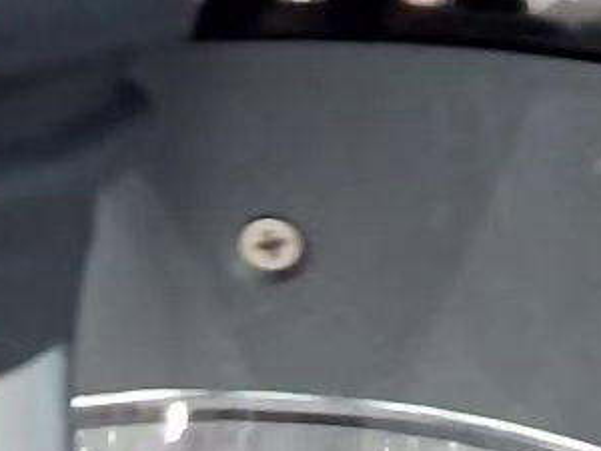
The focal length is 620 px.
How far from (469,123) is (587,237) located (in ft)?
0.068

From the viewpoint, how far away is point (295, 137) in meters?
0.076

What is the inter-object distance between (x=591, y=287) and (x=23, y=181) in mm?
67

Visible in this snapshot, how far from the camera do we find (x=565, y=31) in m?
0.070

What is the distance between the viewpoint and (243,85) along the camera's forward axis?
0.074m

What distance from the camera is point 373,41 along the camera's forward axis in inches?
2.81

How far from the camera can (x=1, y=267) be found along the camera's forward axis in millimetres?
67

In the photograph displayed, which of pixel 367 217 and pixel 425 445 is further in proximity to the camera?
pixel 425 445

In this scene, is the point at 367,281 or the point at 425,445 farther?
the point at 425,445

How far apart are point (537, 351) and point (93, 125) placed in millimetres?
61

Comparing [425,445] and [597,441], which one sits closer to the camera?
[597,441]

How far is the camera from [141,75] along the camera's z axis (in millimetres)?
74

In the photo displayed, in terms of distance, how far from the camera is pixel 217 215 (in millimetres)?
80

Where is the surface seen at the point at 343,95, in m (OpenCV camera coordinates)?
(0.005, -0.015, 0.073)

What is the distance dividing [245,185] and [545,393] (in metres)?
0.049

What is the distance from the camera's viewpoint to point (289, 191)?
7.8 centimetres

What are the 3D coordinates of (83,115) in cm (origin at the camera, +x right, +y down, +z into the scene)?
(-2.2, -1.1, 6.6)

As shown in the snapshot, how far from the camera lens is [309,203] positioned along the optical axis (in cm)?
7.8

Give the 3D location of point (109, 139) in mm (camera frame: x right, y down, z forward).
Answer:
(-20, -9, 69)
